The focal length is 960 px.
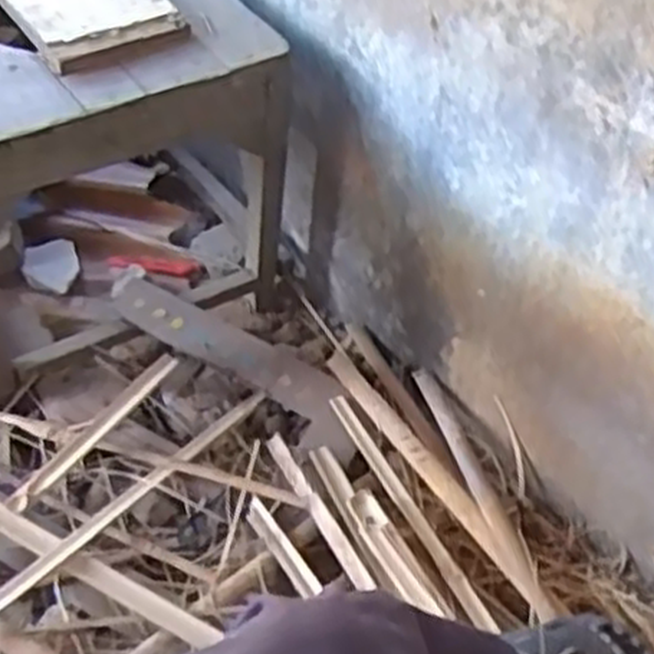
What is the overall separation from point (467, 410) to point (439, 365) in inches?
2.61

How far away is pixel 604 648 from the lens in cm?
90.4

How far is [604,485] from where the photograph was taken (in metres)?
1.065

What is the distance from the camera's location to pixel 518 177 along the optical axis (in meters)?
0.941

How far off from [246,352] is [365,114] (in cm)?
35.7

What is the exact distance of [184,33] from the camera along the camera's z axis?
1.042 m

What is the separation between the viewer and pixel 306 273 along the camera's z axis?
1.408m

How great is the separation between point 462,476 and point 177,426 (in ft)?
1.210

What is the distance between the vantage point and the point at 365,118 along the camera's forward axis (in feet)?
3.635

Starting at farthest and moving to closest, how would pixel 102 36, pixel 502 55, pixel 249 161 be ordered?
pixel 249 161 → pixel 102 36 → pixel 502 55

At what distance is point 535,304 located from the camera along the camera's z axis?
1.018 metres

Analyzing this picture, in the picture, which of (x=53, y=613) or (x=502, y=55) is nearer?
(x=502, y=55)

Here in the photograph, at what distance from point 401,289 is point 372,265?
5.5 centimetres

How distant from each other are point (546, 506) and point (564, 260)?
13.79 inches

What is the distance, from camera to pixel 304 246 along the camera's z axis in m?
1.385

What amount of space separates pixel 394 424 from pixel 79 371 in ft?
1.360

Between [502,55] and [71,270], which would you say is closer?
[502,55]

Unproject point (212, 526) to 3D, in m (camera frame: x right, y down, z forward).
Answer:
(-0.132, 0.229, 1.119)

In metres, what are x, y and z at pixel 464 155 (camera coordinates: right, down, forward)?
(0.144, -0.178, 0.986)

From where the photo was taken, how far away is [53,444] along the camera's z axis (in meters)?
1.170

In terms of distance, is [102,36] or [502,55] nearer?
[502,55]

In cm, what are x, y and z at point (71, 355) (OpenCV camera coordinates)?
(-33.1, 3.6, 125.6)

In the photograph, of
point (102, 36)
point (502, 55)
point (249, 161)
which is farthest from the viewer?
point (249, 161)
